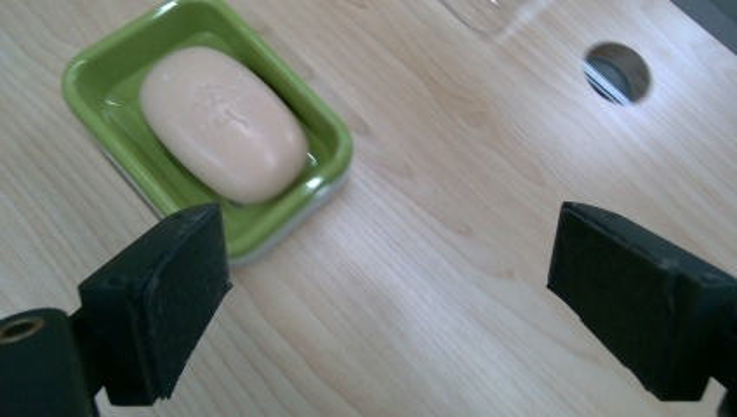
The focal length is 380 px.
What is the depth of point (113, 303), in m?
0.060
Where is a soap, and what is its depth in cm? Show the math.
Location: (221, 122)
Edges: (159, 60), (286, 187)
Apparent size = √((286 - 159)² + (187 - 60)²) = 180 px
Physical size ≈ 8.9 cm
Distance = focal length × physical size / apparent size = 380 × 8.9 / 180 = 18.8 cm
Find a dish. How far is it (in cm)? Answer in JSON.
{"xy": [105, 79], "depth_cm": 19.0}
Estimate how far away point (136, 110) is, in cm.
20.2
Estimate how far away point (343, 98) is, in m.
0.228
